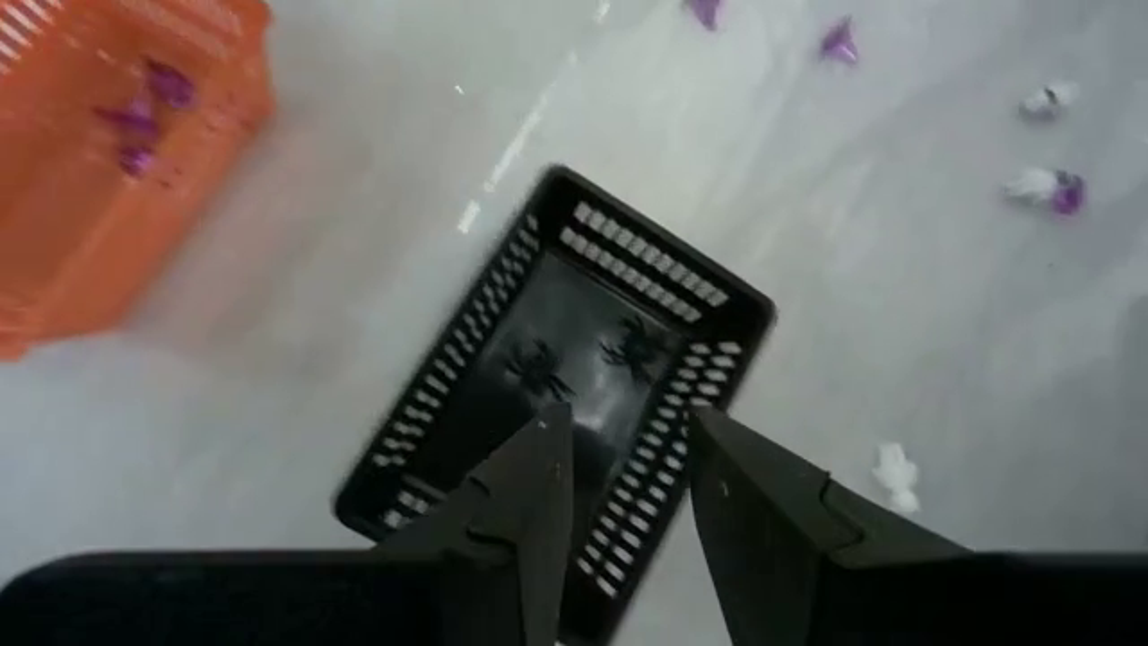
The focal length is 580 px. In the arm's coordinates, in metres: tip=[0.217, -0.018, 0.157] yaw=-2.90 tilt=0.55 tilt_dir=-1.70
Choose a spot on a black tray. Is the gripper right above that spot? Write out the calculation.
Black tray: pixel (558, 388)
Where the gripper would land: (525, 427)
Error right in the image ≈ 0.014 m
Error up in the image ≈ 0.017 m
Image right, in the arm's axes = (cos(yaw), sin(yaw)) = (cos(-2.90), sin(-2.90)) = (-0.971, -0.239)
Image up, in the arm's axes = (-sin(yaw), cos(yaw)) = (0.239, -0.971)
Move = error right · image right + error up · image up = 0.014 · (-0.971, -0.239) + 0.017 · (0.239, -0.971) = (-0.010, -0.020) m
Goal = tip + move = (0.217, -0.018) + (-0.010, -0.020) = (0.207, -0.038) m
Length of the move = √((-0.010)² + (-0.020)²) = 0.022 m
Lined up (within 0.02 m)? 0.022 ≥ 0.02, so no
